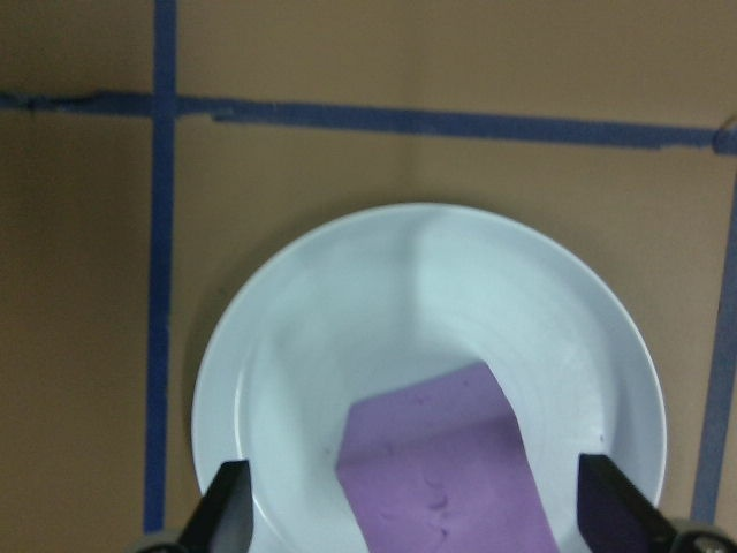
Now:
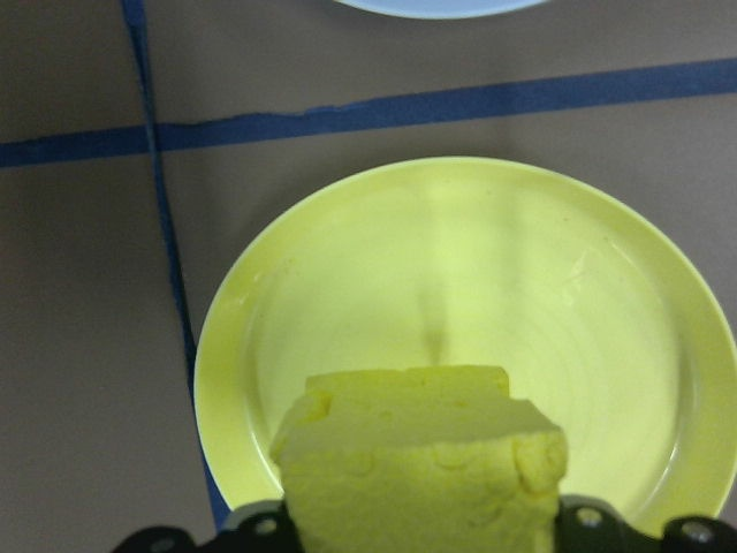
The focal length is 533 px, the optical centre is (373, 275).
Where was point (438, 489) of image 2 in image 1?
out of view
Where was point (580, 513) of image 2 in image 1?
on the gripper
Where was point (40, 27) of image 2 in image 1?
[76, 537]
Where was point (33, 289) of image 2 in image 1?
out of view
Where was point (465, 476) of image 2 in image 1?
out of view
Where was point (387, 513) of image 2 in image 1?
out of view
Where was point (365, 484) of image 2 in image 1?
out of view
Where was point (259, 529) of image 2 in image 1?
on the gripper
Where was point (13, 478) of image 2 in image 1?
out of view
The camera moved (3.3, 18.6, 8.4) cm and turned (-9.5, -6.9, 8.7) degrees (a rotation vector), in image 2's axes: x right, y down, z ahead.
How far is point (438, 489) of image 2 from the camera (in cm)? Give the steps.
Same point in image 1: out of view, so can't triangulate
Estimated depth ≈ 11.1 cm
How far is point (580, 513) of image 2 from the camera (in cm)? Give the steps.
Same point in image 1: it moves with the camera, so can't triangulate
Estimated depth ≈ 11.2 cm
